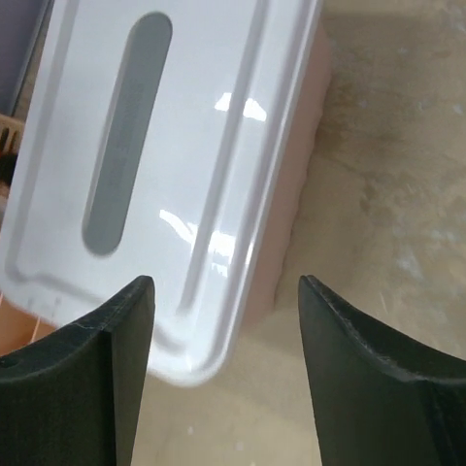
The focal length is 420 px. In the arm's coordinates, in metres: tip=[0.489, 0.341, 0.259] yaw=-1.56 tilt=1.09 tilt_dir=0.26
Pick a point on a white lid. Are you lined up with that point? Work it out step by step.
White lid: pixel (232, 62)
Where the gripper would land if lowered vertically: (347, 292)
Error right in the image ~ -0.034 m
Error up in the image ~ 0.133 m
Image right, in the arm's axes = (cos(yaw), sin(yaw)) = (cos(-1.56), sin(-1.56)) = (0.011, -1.000)
Image up, in the arm's axes = (-sin(yaw), cos(yaw)) = (1.000, 0.011)
Move = error right * image right + error up * image up = -0.034 * (0.011, -1.000) + 0.133 * (1.000, 0.011) = (0.133, 0.035) m
New position = tip + move = (0.489, 0.341) + (0.133, 0.035) = (0.622, 0.376) m
Length of the move = sqrt(0.133**2 + 0.035**2) = 0.138 m
Lined up (within 0.02 m)? 0.138 >= 0.02, so no
